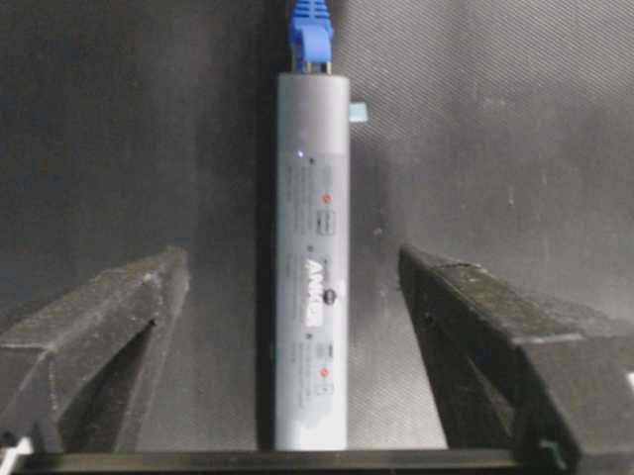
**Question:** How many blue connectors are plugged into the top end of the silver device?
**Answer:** There is one blue connector.

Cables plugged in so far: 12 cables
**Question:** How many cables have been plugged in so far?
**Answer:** So far, 12 cables have been plugged in.

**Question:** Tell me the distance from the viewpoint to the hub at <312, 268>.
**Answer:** 19.0cm

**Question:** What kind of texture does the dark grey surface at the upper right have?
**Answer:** It has a fine, woven-looking texture.

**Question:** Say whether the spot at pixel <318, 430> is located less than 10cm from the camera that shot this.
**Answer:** no

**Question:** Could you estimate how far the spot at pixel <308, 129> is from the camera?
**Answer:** 18.8cm

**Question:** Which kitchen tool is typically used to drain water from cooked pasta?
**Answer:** A colander is typically used to drain cooked pasta.

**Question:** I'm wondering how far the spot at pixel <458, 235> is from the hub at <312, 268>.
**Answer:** 5.7cm

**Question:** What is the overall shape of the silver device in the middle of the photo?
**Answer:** It is a long, narrow bar.

